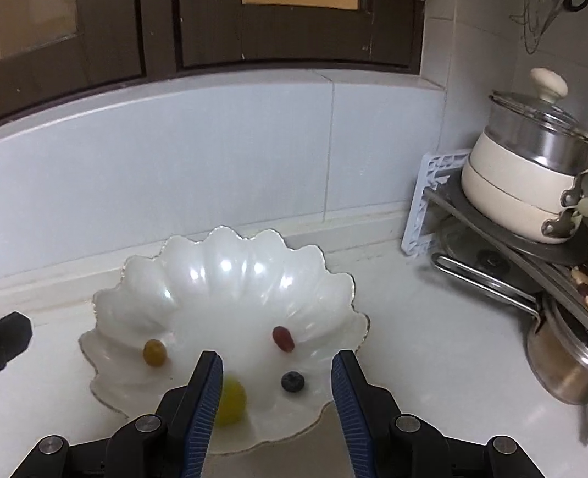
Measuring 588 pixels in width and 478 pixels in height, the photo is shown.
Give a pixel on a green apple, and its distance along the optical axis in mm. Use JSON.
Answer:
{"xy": [231, 401], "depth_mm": 267}

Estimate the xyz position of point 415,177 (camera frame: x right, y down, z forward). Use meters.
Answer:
(0.192, -0.099, 0.509)

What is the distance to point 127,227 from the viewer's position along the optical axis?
1.296 ft

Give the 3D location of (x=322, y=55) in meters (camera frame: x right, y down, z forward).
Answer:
(0.041, -0.255, 0.421)

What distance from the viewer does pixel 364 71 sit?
0.44m

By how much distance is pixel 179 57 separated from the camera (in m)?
0.36

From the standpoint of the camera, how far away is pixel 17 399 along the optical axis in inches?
10.48

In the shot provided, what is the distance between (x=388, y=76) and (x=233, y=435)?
485 millimetres

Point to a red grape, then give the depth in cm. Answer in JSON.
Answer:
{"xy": [283, 339], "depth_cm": 35.1}

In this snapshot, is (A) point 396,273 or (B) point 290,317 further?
(A) point 396,273

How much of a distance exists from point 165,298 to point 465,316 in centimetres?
39.4

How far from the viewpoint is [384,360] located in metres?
0.36

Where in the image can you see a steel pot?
(563,362)

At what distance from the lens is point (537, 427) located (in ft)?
0.87

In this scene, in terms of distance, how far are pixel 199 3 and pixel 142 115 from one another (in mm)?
162

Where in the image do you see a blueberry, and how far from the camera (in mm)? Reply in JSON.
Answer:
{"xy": [292, 380], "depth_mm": 309}

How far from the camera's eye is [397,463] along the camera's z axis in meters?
0.06

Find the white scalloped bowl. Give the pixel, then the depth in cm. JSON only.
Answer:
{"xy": [222, 275], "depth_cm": 42.1}

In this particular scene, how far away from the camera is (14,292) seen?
0.36 meters

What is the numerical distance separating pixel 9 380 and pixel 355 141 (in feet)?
1.82

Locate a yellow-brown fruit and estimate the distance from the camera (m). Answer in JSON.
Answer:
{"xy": [154, 352], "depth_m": 0.318}

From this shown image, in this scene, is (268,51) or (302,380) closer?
(302,380)

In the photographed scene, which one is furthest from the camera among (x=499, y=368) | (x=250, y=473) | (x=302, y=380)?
(x=499, y=368)
